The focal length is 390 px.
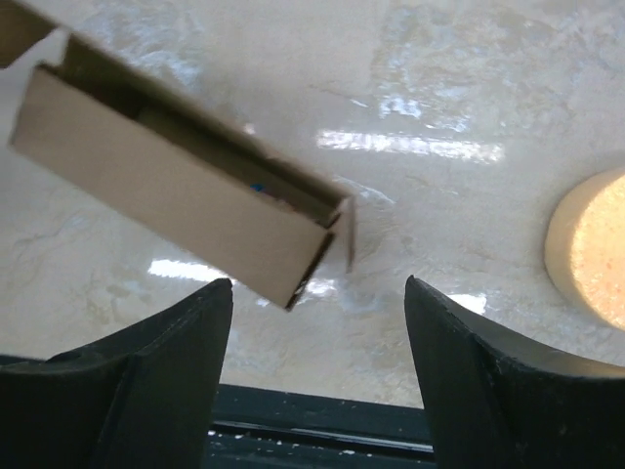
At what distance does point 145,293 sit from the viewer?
308 mm

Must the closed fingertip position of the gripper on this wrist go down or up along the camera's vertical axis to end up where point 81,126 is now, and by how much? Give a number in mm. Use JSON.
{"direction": "up", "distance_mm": 78}

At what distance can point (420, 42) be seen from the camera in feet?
0.88

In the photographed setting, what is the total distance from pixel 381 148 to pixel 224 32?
14.3 cm

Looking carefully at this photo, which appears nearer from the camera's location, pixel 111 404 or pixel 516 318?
pixel 111 404

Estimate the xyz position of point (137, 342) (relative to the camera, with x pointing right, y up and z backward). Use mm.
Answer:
(-40, -22, -84)

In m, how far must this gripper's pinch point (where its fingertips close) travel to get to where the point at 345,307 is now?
0.15

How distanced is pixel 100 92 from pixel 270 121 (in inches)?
4.37

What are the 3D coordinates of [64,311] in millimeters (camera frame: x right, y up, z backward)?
(-213, -59, -316)

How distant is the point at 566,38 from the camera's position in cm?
26.0

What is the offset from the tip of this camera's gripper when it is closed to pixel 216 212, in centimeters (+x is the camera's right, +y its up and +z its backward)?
(-5.3, 3.2, -5.0)

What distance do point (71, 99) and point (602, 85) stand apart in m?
0.33

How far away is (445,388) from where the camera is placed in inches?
3.92

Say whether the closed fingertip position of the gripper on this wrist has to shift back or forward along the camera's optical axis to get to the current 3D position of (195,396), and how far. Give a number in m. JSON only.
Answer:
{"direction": "back", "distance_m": 0.044}

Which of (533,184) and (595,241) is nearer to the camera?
(595,241)

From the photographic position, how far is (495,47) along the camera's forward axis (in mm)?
264

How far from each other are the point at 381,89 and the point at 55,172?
0.21 m

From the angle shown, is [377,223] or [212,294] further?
[377,223]

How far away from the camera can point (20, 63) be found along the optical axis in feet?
0.97

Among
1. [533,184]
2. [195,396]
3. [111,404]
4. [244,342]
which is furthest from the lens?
[244,342]

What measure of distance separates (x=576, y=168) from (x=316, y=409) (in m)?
0.27

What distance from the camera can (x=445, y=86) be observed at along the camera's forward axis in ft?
0.89

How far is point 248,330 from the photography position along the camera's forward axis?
11.96 inches

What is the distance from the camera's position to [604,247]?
0.23 meters

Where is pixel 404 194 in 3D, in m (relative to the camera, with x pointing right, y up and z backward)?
(0.062, 0.033, -0.281)

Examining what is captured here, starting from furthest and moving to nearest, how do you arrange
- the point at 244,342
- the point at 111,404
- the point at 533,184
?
1. the point at 244,342
2. the point at 533,184
3. the point at 111,404

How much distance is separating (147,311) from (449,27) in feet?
1.02
